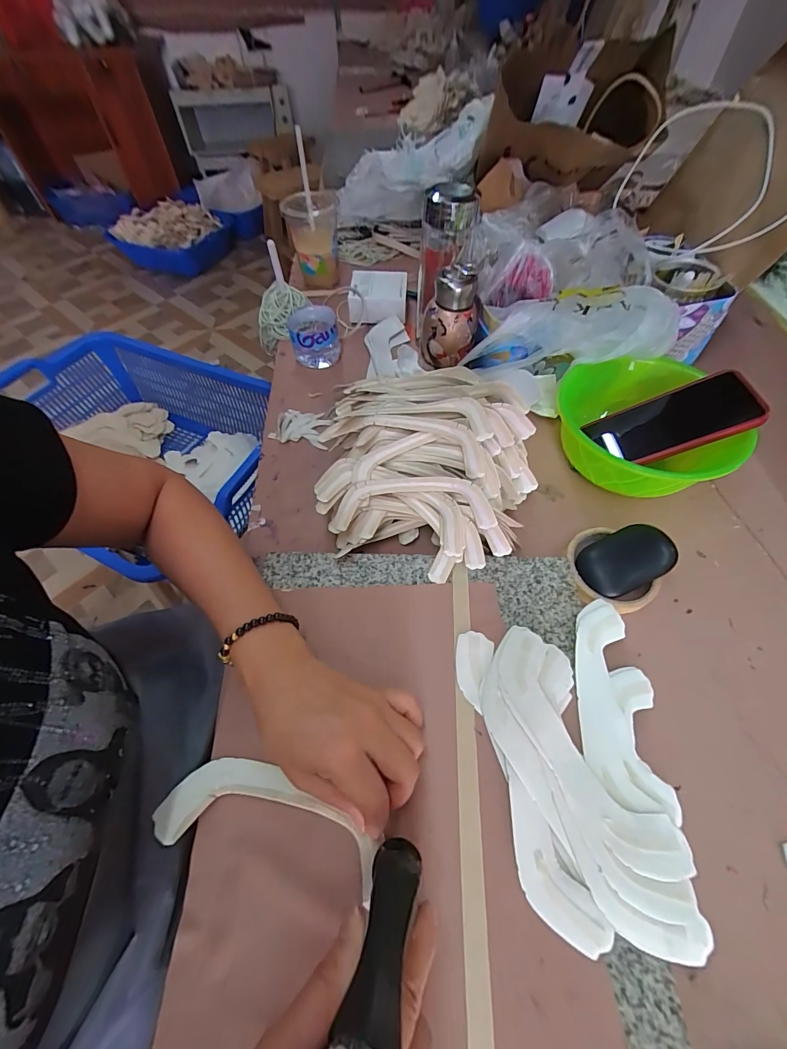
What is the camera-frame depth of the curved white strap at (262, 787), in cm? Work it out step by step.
Edge pixels: (153, 813), (372, 881)
Real size parallel to the image plane ≈ 15.6 cm
Apparent size = √((372 − 153)² + (881 − 813)²) = 229 px
Focal length ≈ 390 px
Distance from the camera = focal length × real size ÷ apparent size = 390 × 15.6 ÷ 229 = 26.6 cm
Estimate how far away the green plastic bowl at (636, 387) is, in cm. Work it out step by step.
Edge pixels: (559, 429), (758, 430)
Real size parallel to the image plane ≈ 22.6 cm
Apparent size = √((758 − 559)² + (430 − 429)²) = 199 px
Distance from the camera = focal length × real size ÷ apparent size = 390 × 22.6 ÷ 199 = 44.3 cm
